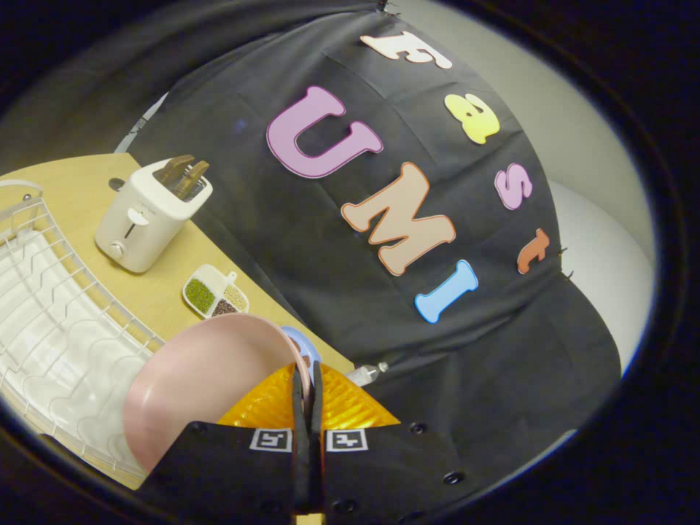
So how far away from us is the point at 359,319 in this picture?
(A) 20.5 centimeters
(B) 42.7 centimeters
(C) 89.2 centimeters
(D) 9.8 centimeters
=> C
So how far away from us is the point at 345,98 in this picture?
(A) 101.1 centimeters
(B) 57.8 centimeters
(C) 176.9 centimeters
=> B
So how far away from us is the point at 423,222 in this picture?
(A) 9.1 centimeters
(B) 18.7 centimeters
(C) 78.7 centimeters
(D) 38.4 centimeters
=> C
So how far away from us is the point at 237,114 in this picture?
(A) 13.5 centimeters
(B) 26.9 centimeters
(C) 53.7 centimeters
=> C
